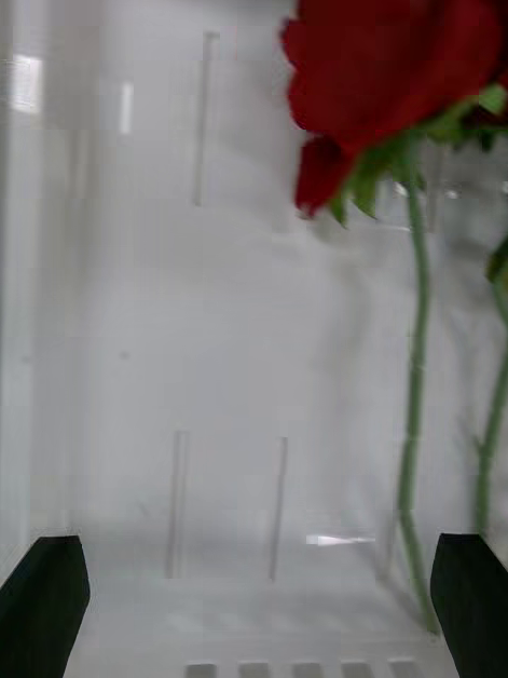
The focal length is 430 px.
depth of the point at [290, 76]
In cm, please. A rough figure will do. Maybe 19 cm.
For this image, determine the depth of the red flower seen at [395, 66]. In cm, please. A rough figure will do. That's 13 cm.
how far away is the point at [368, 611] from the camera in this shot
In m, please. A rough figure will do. It's 0.22 m away.
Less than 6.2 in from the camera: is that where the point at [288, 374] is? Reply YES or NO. NO.
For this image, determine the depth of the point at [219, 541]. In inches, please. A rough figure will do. Close to 8 in.
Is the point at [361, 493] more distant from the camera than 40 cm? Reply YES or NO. NO.
